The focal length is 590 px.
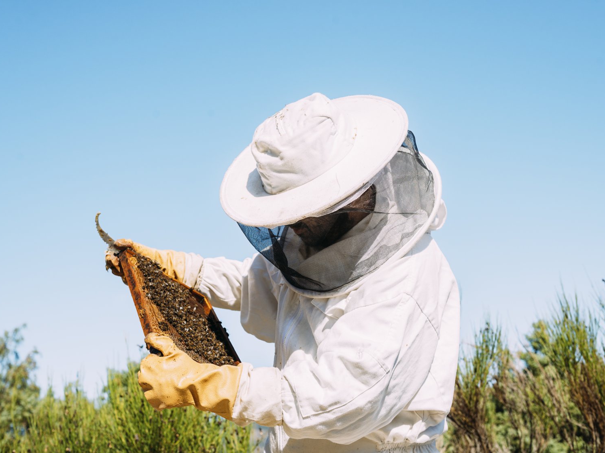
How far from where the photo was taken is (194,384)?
2.37 m

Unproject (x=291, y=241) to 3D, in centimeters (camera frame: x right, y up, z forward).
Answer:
(-5, -7, 283)

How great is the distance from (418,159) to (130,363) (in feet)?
15.3

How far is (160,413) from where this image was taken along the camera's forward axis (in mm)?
5407

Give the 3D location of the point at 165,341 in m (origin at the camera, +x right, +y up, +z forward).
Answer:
(-0.60, -0.50, 2.59)

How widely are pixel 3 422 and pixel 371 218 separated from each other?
15.3 meters

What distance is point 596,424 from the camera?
6569mm

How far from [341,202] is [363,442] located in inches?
42.7

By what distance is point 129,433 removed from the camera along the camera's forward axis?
552 cm

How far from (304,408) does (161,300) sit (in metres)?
1.12

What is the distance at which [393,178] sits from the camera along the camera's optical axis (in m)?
2.67

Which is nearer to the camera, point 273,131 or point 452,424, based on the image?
point 273,131

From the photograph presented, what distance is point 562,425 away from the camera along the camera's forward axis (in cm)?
748

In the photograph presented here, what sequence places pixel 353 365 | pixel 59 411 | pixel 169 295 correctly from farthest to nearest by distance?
pixel 59 411
pixel 169 295
pixel 353 365

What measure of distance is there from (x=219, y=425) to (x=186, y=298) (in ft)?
9.54

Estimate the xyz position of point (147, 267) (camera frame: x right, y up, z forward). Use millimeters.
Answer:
(-846, -223, 3229)

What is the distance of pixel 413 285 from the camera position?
2.46 m

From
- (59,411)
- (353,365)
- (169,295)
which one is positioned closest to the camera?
(353,365)

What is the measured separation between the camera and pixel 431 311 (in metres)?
2.52

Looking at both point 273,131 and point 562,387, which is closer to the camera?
point 273,131

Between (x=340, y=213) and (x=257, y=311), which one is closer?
(x=340, y=213)

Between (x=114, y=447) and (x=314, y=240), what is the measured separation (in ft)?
13.4

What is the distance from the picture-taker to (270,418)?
2358 millimetres
